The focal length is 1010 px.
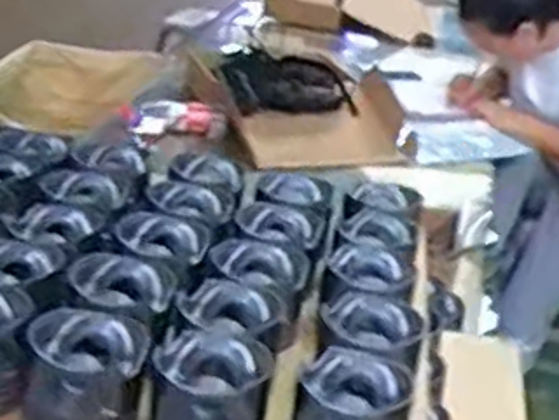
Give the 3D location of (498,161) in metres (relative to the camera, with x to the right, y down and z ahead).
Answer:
(0.510, -0.112, 2.339)

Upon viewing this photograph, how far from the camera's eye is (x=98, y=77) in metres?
2.762

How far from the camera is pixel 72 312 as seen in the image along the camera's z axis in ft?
2.623

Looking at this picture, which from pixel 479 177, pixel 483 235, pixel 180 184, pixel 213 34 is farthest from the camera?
pixel 213 34

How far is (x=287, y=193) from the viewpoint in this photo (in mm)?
1152

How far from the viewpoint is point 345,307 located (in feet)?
2.948

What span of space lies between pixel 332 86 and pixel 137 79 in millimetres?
778

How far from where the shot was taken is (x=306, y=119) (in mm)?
2269

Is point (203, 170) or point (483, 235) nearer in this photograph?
point (203, 170)

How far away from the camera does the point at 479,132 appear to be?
7.902 feet

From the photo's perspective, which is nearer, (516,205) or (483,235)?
(483,235)

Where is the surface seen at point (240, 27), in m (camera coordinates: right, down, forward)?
(-0.111, -0.514, 2.834)

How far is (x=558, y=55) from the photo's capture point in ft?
8.051

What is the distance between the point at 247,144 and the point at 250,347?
1436 millimetres

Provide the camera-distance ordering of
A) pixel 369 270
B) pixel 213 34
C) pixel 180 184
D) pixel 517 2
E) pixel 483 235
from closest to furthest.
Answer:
pixel 369 270, pixel 180 184, pixel 483 235, pixel 517 2, pixel 213 34

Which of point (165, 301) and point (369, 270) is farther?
point (369, 270)

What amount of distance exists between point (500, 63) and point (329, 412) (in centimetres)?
193.5

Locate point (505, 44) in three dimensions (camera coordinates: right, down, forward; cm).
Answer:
(56.1, -40.9, 248.0)

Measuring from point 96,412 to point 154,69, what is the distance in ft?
7.005

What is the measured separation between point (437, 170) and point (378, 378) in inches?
56.74

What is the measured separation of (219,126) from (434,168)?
1.562ft

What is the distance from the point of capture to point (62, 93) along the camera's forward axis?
271.5 centimetres

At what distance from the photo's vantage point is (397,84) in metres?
2.668
